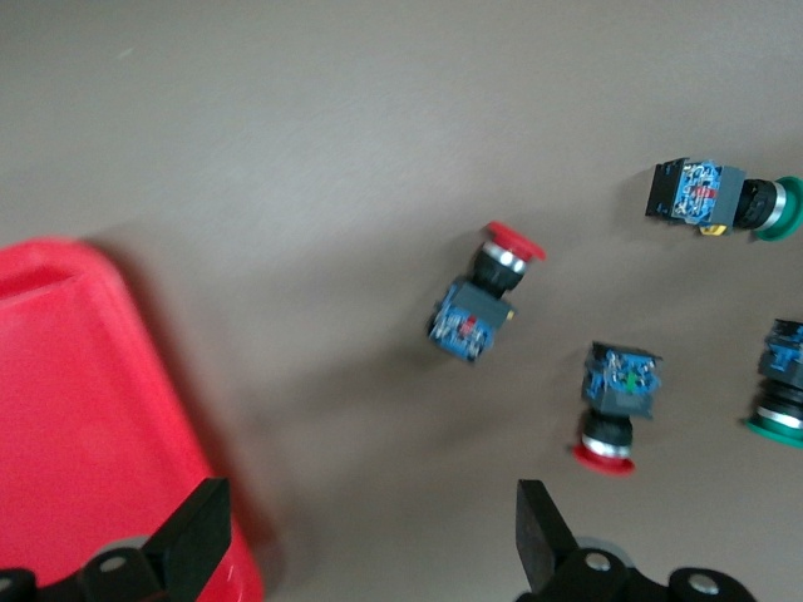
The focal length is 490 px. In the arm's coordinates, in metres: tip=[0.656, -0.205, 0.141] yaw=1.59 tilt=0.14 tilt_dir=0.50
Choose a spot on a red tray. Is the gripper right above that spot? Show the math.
Red tray: pixel (102, 457)
Going straight down, the gripper lands at: (373, 357)
Gap right in the image: about -0.172 m
Gap up in the image: about -0.058 m
Image right, in the arm's axes = (cos(yaw), sin(yaw)) = (cos(1.59), sin(1.59)) = (-0.019, 1.000)
Image up, in the arm's axes = (-sin(yaw), cos(yaw)) = (-1.000, -0.019)
Move = gap right * image right + gap up * image up = -0.172 * (-0.019, 1.000) + (-0.058) * (-1.000, -0.019) = (0.061, -0.171) m
New position = tip + move = (0.656, -0.205) + (0.061, -0.171) = (0.717, -0.376) m
Distance to move = sqrt(0.061^2 + (-0.171)^2) = 0.182 m
Lined up (within 0.02 m)? 0.182 >= 0.02, so no
